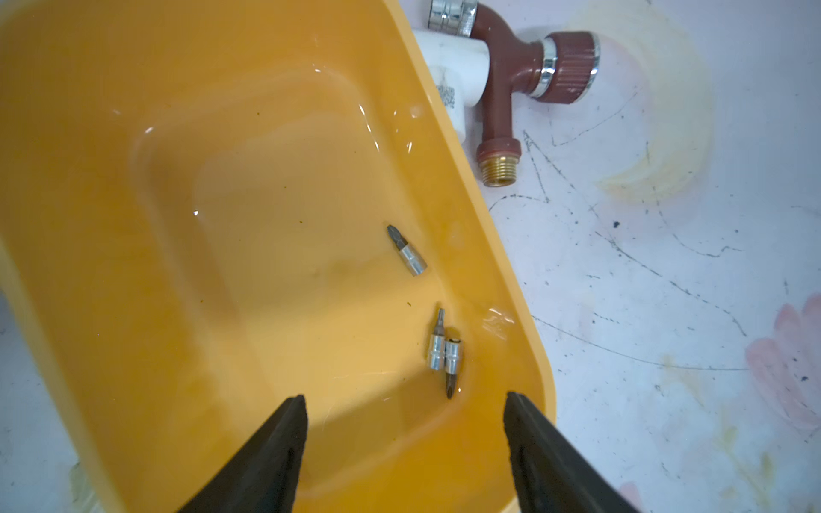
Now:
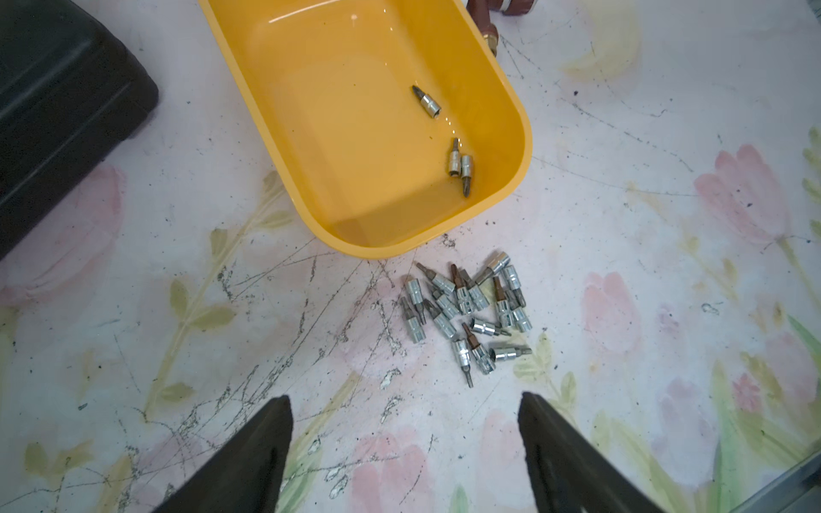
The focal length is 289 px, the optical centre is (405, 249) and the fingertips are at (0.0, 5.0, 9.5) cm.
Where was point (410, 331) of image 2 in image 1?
out of view
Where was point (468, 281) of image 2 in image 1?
out of view
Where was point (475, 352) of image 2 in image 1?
out of view
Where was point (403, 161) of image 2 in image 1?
[365, 346]
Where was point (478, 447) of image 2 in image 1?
out of view
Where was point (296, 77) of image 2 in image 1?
[210, 210]
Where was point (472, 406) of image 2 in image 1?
out of view
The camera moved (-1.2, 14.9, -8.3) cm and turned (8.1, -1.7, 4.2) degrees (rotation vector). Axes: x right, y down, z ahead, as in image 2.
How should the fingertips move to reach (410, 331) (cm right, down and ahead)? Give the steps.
Match in image 1: out of view, so can't triangulate
Depth ≈ 21.8 cm
Right of the camera ≈ 0.4 cm
Down from the camera ≈ 5.8 cm
From the fingertips = (right, down, depth) - fingertips = (0.4, 5.8, 21.8) - (0.0, 5.0, 9.5) = (0.4, 0.8, 12.3) cm
Would closing now pinch that exact spot? no
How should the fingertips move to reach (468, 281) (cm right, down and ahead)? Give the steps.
Match in image 1: out of view, so can't triangulate
Depth ≈ 23.1 cm
Right of the camera ≈ 5.1 cm
Down from the camera ≈ 2.4 cm
From the fingertips = (right, down, depth) - fingertips = (5.1, 2.4, 23.1) - (0.0, 5.0, 9.5) = (5.1, -2.6, 13.6) cm
Would closing now pinch that exact spot? no
